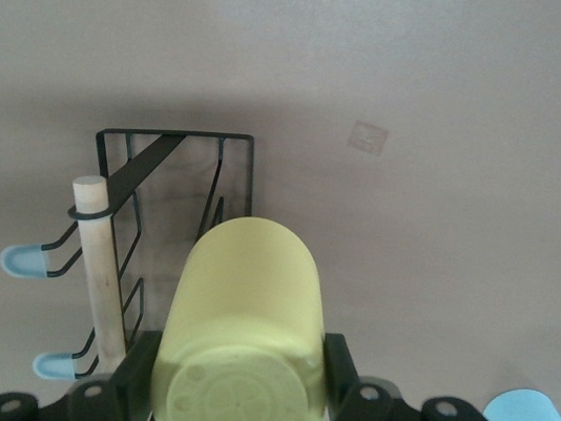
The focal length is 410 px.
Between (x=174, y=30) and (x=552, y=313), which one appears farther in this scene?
(x=552, y=313)

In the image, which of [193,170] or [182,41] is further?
[193,170]

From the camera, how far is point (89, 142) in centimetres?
34.4

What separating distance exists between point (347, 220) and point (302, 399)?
256 mm

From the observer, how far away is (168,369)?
125mm

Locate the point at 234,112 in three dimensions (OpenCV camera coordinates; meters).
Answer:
(-0.038, -0.081, 0.335)

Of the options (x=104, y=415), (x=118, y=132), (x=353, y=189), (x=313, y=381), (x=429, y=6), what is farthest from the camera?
(x=353, y=189)

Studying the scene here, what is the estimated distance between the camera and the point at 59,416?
0.359 feet

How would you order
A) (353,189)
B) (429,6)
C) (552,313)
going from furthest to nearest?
1. (552,313)
2. (353,189)
3. (429,6)

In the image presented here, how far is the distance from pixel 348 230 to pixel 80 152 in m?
0.247

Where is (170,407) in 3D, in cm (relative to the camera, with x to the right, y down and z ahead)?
(-3.4, 6.1, 12.5)

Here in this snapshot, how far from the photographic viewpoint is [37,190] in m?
0.360

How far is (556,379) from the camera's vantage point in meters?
0.440

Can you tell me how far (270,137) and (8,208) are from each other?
0.250m

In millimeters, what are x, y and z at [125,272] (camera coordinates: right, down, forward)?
(-151, 60, 393)

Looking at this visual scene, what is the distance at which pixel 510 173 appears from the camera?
13.95 inches

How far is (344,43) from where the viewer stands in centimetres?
31.5

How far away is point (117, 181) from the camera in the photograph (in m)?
0.206

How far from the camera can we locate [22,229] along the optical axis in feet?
1.226

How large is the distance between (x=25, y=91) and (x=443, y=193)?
1.203ft

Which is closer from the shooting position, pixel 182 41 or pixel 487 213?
pixel 182 41

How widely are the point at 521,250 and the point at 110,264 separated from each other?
361mm

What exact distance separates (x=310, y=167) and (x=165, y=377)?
25.2 cm
